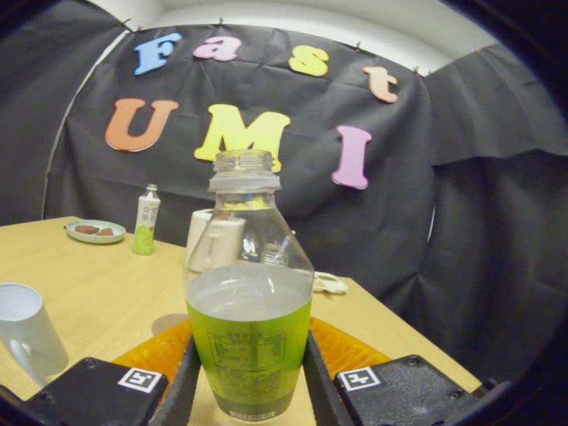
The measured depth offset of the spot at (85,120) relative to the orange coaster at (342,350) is 0.579 m.
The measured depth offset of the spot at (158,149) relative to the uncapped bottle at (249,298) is 0.683 m.
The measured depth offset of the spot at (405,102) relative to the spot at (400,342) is 0.523 m.
